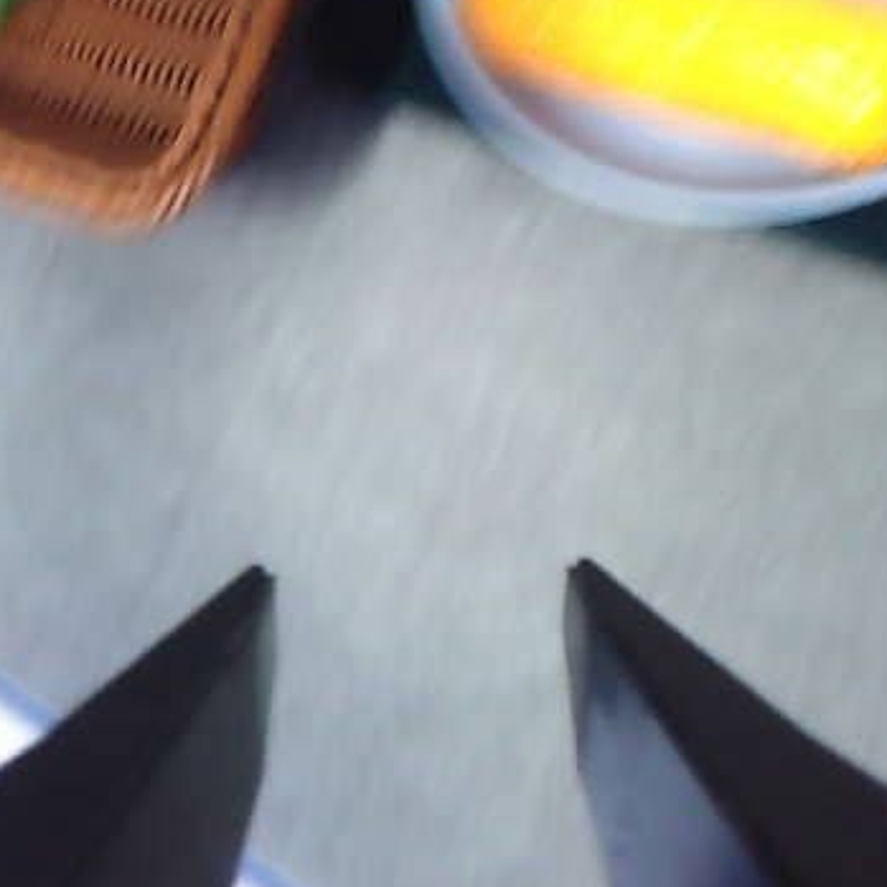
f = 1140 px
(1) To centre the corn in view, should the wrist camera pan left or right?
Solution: right
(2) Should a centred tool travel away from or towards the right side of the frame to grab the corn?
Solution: towards
